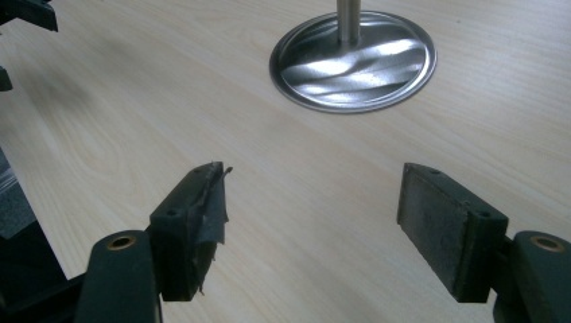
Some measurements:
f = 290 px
**What's the z-distance of pixel (473, 280) from the camera? I need it in millimetres.**
69 mm

**Determine whether pixel (275, 187) is positioned farther from the camera than pixel (174, 136).**
no

**Tell which is farther away: pixel (15, 53) or pixel (492, 131).**
pixel (15, 53)

**Is pixel (381, 189) or pixel (234, 73) the nearer one?**
pixel (381, 189)

